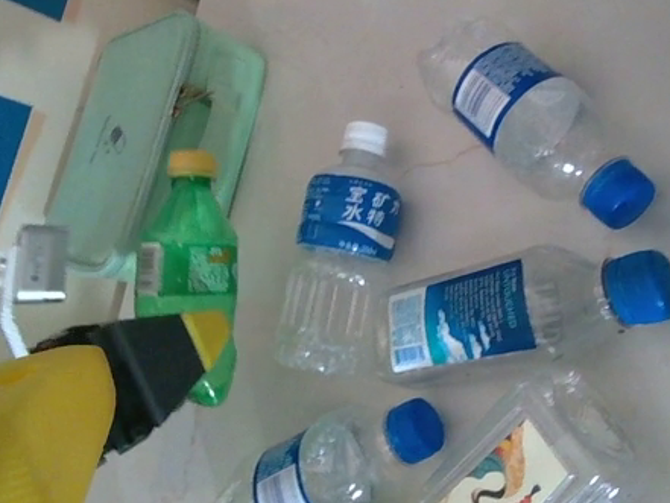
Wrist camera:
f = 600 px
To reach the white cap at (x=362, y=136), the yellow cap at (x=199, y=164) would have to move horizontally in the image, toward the right.
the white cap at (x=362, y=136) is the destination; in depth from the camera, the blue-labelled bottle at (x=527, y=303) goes farther
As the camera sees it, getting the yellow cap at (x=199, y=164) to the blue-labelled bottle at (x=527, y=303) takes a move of 7 inches right, 2 inches down and 5 inches back.
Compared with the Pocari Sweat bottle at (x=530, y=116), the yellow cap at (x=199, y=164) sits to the left in the photo.
